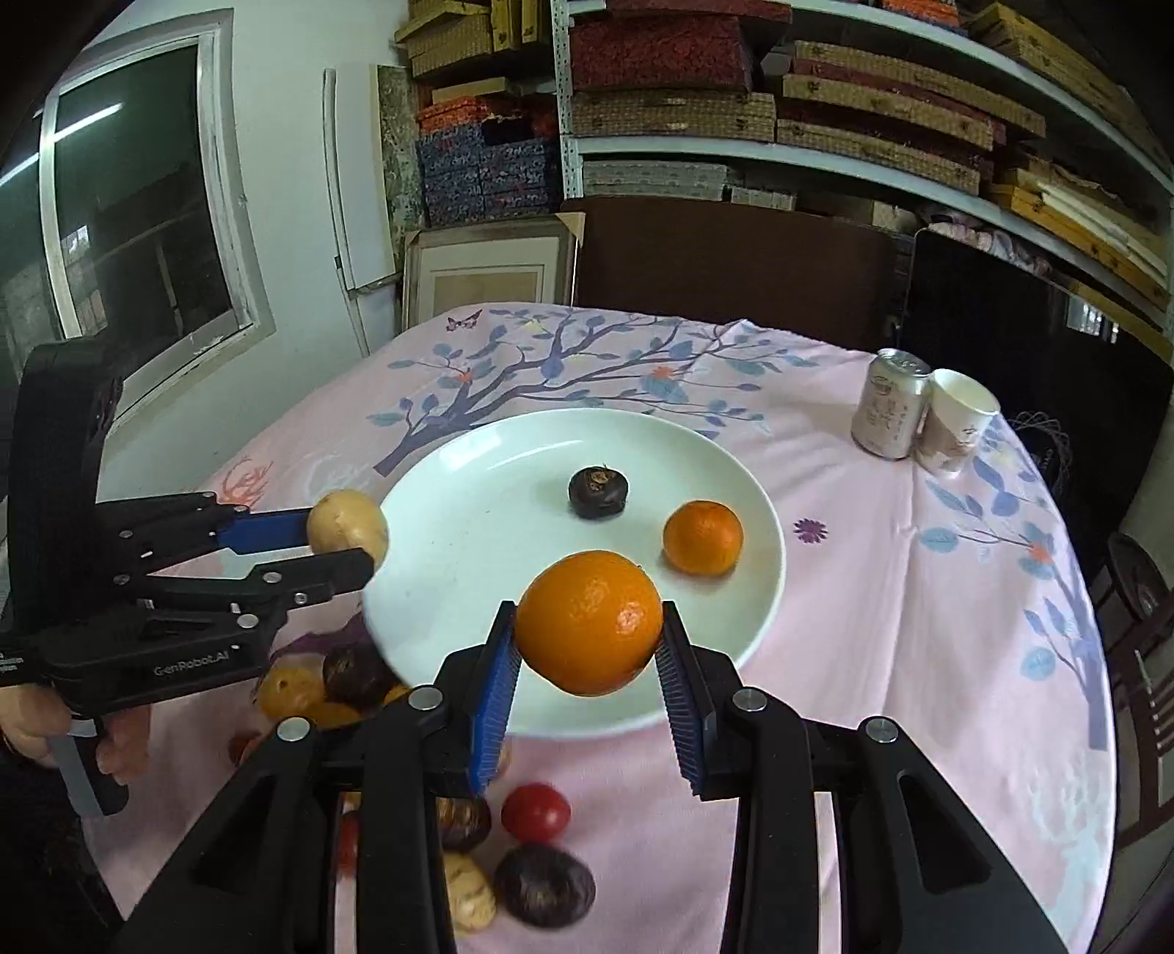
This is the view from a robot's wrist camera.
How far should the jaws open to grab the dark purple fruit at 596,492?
39 millimeters

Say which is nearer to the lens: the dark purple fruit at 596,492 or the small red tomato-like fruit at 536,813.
the small red tomato-like fruit

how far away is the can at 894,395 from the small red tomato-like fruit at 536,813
396 millimeters

